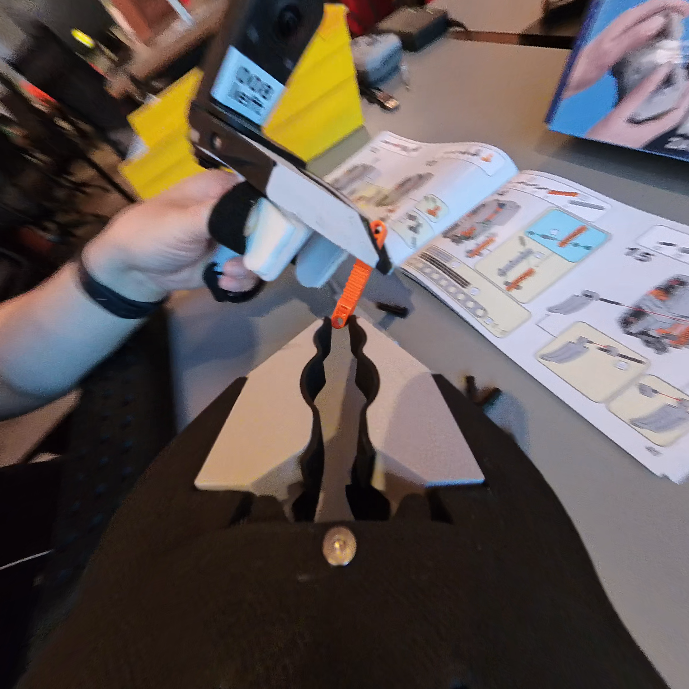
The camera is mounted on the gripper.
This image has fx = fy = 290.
Question: Could you work out the distance between the point at column 138, row 68 and the point at column 67, row 20?
1: 557.0 cm
2: 216.7 cm
3: 347.4 cm
4: 135.2 cm
Answer: 1: 557.0 cm

Question: how far apart the point at column 216, row 193 and the point at column 335, row 230
1: 11.3 cm
2: 6.1 cm
Answer: 1: 11.3 cm

Question: Report the depth value at the point at column 127, row 221.
1: 5.2 cm
2: 19.5 cm
3: 12.5 cm
4: 8.1 cm
Answer: 2: 19.5 cm

Question: Which is more close to camera, the point at column 138, row 68 or the point at column 278, row 331?
1: the point at column 278, row 331
2: the point at column 138, row 68
Answer: 1: the point at column 278, row 331

Question: Give the depth of the point at column 216, row 193 relative to the camera.
1: 34.8 cm
2: 19.3 cm
3: 113.2 cm
4: 62.8 cm
Answer: 2: 19.3 cm

Question: Camera-to-point at column 316, row 315 range?
1: 42.2 cm
2: 23.9 cm
Answer: 2: 23.9 cm

Question: How far back from the lens is the point at column 67, row 20?
1: 579.0 cm
2: 405.9 cm
Answer: 2: 405.9 cm

Question: I'd like the distance from the camera to the point at column 335, row 230.
1: 54.4 cm
2: 26.8 cm
3: 13.2 cm
4: 110.1 cm
Answer: 3: 13.2 cm

